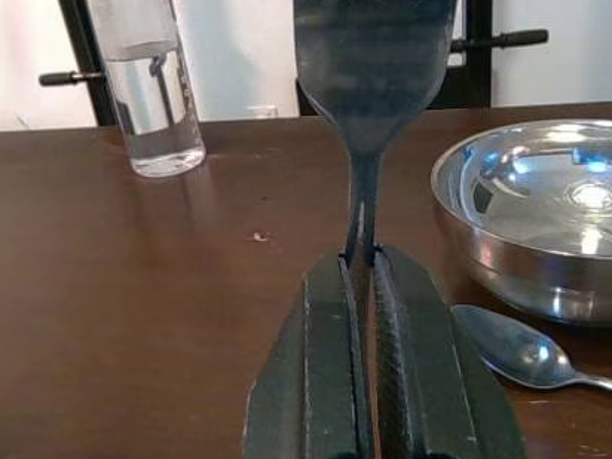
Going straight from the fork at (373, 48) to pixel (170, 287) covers 12.1 inches.
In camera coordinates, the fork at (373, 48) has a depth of 4.4 inches.
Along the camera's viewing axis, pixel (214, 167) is 22.4 inches out.
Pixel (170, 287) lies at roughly 15.5 inches from the camera.
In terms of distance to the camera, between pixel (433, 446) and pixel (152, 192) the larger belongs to pixel (152, 192).
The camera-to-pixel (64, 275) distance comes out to 16.8 inches.
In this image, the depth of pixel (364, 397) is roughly 2.9 inches.
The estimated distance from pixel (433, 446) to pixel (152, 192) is 19.5 inches.
